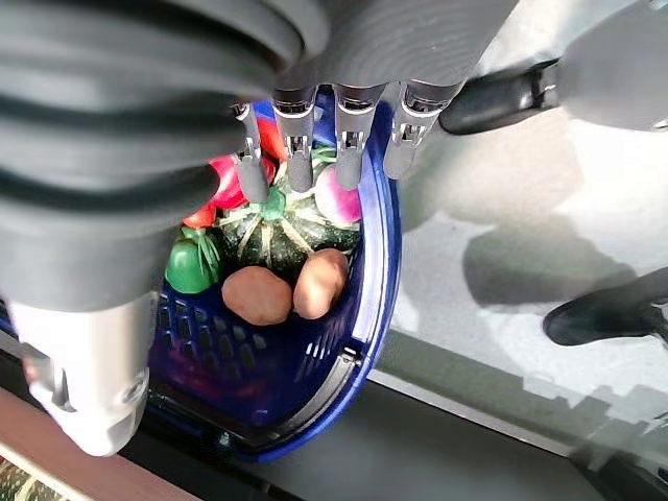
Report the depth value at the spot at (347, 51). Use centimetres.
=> 7.7 centimetres
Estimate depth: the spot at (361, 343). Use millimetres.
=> 241 millimetres
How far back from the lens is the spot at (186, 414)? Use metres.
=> 0.312 metres
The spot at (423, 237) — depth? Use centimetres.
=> 58.0 centimetres
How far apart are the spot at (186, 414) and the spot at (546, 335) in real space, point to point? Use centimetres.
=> 58.4 centimetres
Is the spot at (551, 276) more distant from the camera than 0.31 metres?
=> Yes
